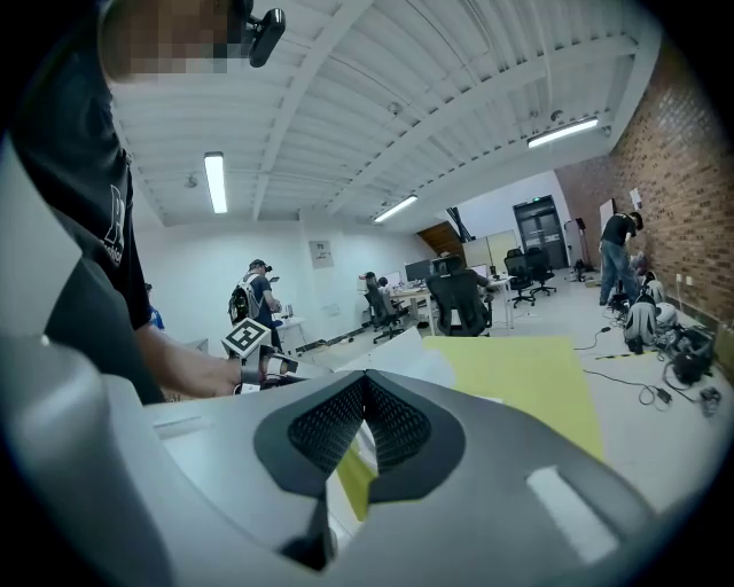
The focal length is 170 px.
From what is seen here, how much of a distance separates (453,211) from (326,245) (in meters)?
4.604

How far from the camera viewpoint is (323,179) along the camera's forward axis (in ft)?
8.654

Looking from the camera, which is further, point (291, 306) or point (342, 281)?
point (342, 281)

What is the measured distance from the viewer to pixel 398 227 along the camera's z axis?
4.841 m

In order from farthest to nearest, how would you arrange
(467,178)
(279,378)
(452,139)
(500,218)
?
(500,218) → (467,178) → (452,139) → (279,378)

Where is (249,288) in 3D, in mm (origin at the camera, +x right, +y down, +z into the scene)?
(-1200, 21, 1568)

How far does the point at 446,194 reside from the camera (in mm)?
3567

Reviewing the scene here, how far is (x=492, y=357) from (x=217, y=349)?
3.559 metres

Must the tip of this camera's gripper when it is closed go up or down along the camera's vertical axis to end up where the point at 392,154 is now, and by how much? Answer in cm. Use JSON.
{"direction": "up", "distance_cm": 198.1}

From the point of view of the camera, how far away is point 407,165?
8.760ft

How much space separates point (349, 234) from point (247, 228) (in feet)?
7.399

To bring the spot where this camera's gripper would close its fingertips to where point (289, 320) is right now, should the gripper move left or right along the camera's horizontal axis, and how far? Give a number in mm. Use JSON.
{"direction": "left", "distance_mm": 1140}

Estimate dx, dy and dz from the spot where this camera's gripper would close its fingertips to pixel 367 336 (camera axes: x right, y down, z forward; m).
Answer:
(0.010, 1.000, 3.441)

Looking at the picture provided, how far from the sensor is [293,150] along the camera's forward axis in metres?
1.830

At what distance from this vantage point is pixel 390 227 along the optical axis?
4964 millimetres

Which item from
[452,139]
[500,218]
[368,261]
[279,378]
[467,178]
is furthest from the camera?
[500,218]

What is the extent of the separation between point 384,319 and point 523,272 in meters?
3.085

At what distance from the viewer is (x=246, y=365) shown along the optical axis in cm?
20.8

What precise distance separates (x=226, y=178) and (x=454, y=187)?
4311 millimetres

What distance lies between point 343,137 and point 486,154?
8.478 ft

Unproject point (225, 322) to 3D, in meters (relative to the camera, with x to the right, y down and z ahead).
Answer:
(-2.416, 0.622, 2.437)

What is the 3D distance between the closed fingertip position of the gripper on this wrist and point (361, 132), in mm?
2615

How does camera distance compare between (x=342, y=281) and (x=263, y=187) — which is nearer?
(x=263, y=187)

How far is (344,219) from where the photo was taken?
4.084 meters

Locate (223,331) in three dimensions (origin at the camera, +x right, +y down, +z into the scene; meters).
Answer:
(-2.441, 0.774, 2.389)

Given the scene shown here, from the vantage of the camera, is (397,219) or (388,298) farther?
(397,219)

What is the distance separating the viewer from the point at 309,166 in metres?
2.241
